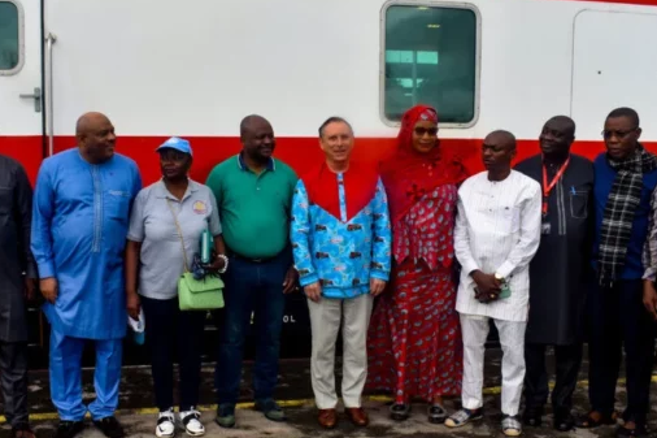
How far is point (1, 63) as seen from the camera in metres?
5.43

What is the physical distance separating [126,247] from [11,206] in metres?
0.69

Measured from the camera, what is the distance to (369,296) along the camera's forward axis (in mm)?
4934

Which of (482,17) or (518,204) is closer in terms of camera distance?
(518,204)

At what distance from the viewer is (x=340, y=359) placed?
6910 millimetres

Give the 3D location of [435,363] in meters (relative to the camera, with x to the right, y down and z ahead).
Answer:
(0.68, 0.92, 5.15)

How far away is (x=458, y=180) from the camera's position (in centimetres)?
515

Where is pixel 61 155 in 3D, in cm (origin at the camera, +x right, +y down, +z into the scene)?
(-152, -36, 451)

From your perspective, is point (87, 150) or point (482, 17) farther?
point (482, 17)

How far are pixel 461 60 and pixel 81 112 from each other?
287 centimetres

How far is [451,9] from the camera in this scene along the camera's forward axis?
621cm

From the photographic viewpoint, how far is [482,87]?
248 inches

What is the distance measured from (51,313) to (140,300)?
0.52m

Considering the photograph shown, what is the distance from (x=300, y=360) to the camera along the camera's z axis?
6.65m

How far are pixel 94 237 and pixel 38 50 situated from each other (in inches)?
68.0

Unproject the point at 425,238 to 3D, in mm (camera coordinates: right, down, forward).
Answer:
(587, 119, 4942)

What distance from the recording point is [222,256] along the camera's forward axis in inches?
183

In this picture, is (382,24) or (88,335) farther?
(382,24)

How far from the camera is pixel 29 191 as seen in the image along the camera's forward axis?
453cm

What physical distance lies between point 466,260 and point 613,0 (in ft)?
9.95

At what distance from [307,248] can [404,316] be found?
79 cm
